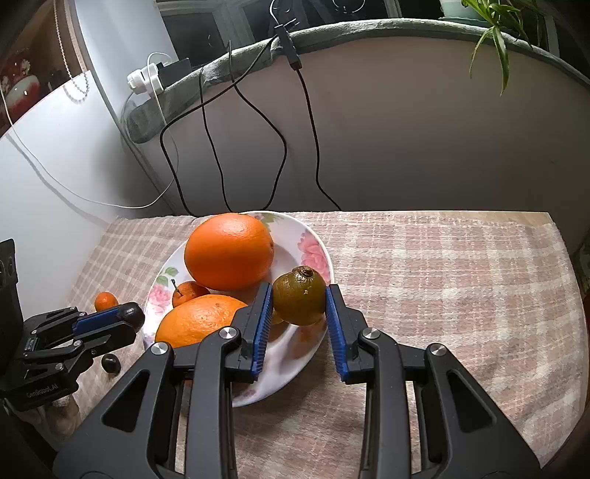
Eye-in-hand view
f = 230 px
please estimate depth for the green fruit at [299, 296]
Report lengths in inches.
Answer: 4.4 in
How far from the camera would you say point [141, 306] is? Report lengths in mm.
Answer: 222 mm
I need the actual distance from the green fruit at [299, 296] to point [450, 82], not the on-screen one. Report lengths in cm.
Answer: 30.4 cm
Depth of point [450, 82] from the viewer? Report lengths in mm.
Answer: 189 mm
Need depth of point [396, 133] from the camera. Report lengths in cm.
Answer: 27.6 cm
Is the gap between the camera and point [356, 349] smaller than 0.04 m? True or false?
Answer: false
